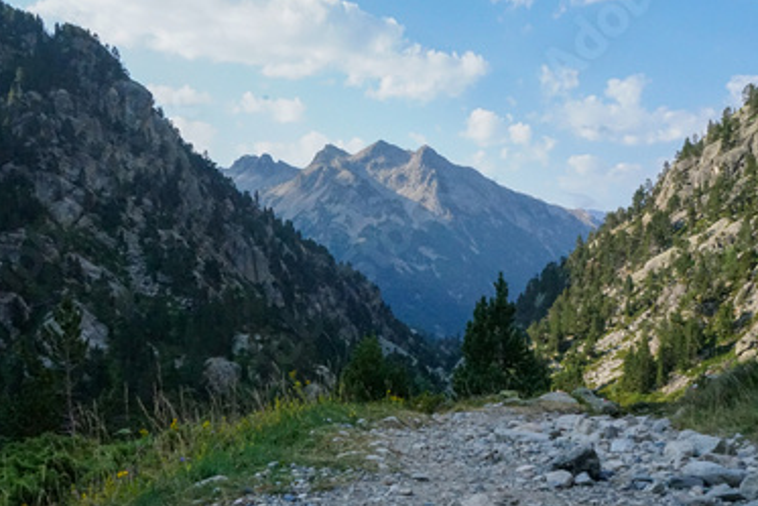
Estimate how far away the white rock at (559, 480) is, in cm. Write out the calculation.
Opposite edges: (545, 481), (573, 477)
Physical size: about 31.6 cm
Size in pixels = sqrt((573 - 545)^2 + (481 - 477)^2) = 28 px
Focal length: about 560 px
Distance = focal length * physical size / size in pixels = 560 * 31.6 / 28 = 632.0 cm
